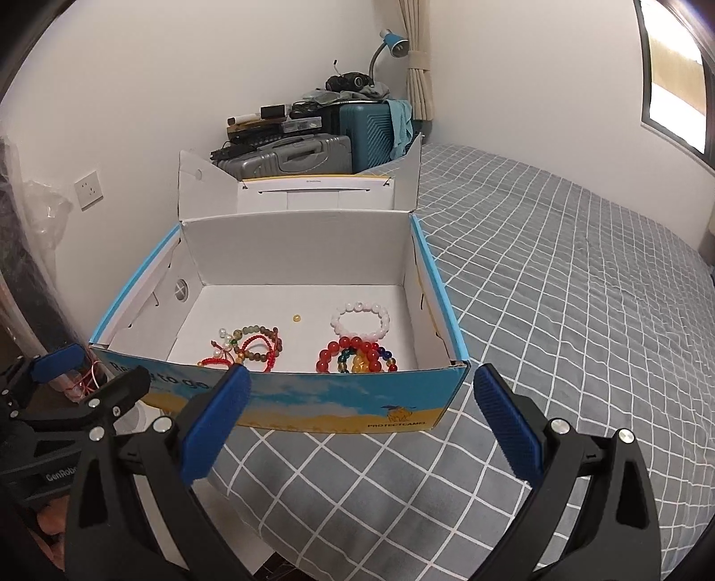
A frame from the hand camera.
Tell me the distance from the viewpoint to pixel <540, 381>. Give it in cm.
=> 27.3
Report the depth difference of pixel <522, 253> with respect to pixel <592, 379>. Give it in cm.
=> 25.8
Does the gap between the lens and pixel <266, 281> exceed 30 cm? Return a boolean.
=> true
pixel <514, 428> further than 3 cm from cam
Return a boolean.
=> true
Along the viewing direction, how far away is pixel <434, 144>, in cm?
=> 112.2
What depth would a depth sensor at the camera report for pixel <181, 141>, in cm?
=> 64.3
